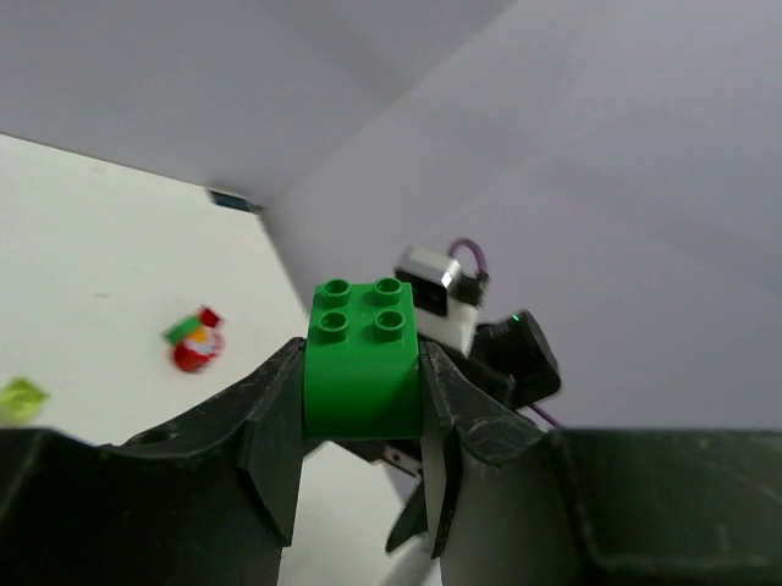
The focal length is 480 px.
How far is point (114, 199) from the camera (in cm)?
64.8
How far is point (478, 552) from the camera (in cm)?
6.5
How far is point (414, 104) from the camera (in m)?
0.868
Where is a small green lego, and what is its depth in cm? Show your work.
Pixel: (362, 396)
Opposite edges: (304, 358), (417, 358)
Span in the image = 417 - 304 = 113 px
True span ≈ 3.1 cm
Distance from the camera = focal length × true span / span in the image = 480 × 3.1 / 113 = 13.2 cm
